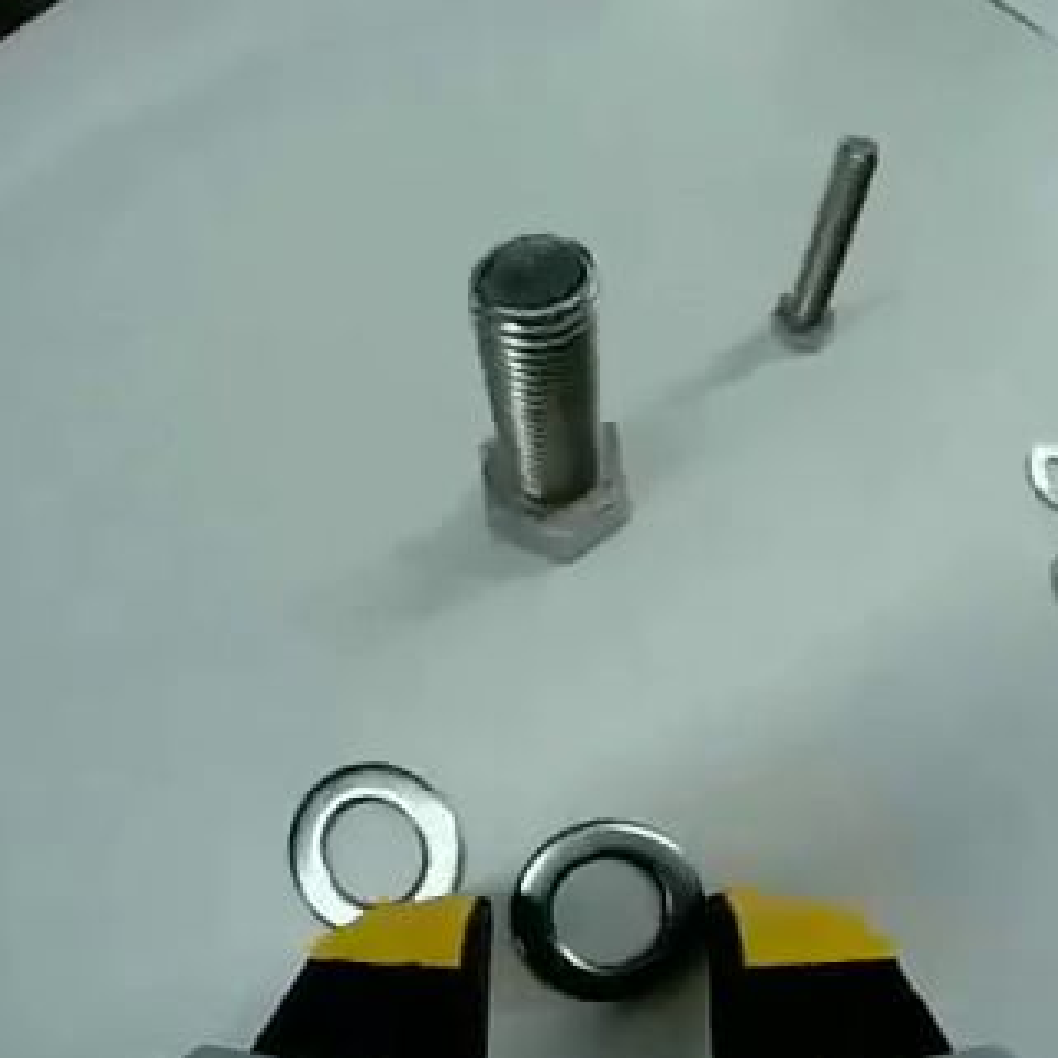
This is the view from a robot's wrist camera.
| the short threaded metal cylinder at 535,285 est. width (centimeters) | 1.8 |
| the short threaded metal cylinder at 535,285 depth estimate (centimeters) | 9.0 |
